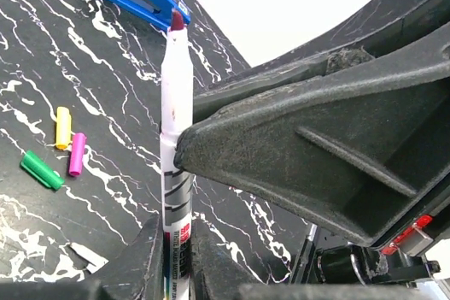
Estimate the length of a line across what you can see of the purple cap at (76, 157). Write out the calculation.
True size ≈ 4.5 cm
Edge pixels: (74, 176), (79, 132)
Size in pixels = √((79 - 74)² + (176 - 132)²) = 44 px
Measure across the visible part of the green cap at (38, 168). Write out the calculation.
True size ≈ 4.1 cm
Edge pixels: (23, 156), (61, 187)
Size in pixels = √((61 - 23)² + (187 - 156)²) = 49 px
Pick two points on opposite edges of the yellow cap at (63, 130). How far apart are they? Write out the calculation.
True size ≈ 4.4 cm
Edge pixels: (63, 107), (63, 150)
Size in pixels = 150 - 107 = 43 px
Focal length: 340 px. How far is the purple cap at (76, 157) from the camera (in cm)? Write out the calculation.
Depth = focal length · true size / size in pixels = 340 · 4.5 / 44 = 34.8 cm
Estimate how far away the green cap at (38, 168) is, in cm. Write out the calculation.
Depth = focal length · true size / size in pixels = 340 · 4.1 / 49 = 28.4 cm
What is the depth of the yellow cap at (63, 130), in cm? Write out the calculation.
Depth = focal length · true size / size in pixels = 340 · 4.4 / 43 = 34.8 cm
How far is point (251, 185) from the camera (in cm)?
10.2
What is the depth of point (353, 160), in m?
0.104
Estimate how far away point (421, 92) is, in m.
0.101
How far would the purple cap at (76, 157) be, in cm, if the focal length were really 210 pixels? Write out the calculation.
Depth = focal length · true size / size in pixels = 210 · 4.5 / 44 = 21.5 cm
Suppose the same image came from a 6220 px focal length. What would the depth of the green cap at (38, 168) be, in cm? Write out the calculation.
Depth = focal length · true size / size in pixels = 6220 · 4.1 / 49 = 520.4 cm
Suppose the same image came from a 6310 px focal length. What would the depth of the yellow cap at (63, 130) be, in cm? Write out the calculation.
Depth = focal length · true size / size in pixels = 6310 · 4.4 / 43 = 645.7 cm
